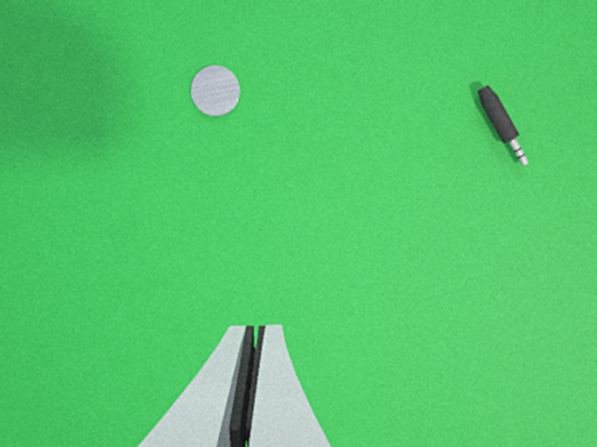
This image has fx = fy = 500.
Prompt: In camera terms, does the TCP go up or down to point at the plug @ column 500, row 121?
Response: up

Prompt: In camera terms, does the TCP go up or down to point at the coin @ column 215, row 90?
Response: up

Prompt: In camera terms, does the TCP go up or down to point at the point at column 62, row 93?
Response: up

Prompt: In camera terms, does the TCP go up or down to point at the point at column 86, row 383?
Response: down

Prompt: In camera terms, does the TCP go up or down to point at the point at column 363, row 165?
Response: up

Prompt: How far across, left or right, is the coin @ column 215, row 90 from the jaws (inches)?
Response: 1.2 inches to the left

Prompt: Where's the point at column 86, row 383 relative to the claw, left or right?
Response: left

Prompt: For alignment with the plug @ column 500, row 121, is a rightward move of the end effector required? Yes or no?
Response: yes

